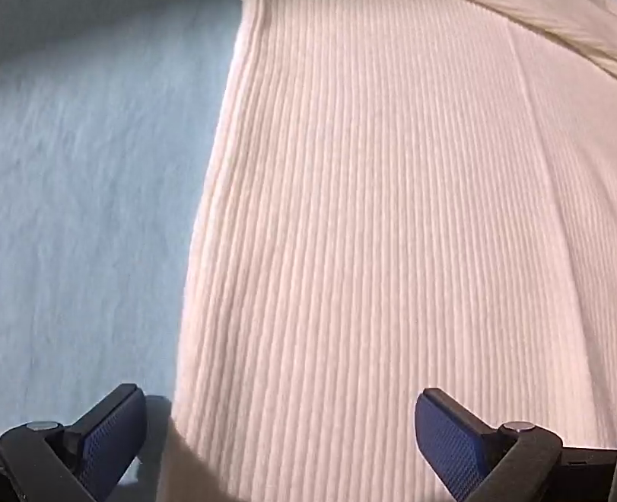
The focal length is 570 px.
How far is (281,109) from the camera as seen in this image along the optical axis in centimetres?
22.1

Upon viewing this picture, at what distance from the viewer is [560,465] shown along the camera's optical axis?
0.291 feet

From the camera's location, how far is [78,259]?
166mm

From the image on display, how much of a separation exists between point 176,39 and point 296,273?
0.115 m

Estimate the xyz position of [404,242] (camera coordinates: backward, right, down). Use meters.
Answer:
(-0.214, 0.036, -0.003)

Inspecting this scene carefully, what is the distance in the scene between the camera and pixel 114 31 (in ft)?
0.703

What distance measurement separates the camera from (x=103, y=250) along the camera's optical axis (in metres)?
0.171

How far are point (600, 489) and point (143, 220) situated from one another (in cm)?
15.3

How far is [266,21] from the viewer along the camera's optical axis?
0.244m

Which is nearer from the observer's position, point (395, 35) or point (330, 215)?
point (330, 215)

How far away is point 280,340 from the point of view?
0.176m

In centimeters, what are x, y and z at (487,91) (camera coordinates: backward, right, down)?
(-28.7, 9.7, -8.6)

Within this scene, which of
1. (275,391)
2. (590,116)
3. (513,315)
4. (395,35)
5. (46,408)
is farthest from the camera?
(590,116)

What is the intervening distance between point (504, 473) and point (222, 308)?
0.356 feet

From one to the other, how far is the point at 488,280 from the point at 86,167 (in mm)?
159

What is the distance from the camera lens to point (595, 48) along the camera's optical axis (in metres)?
0.368

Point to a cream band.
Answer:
[544,9]

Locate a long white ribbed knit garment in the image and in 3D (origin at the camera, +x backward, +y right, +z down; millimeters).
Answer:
[430,184], at (-234, 51, -28)

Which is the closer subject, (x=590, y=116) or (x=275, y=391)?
(x=275, y=391)
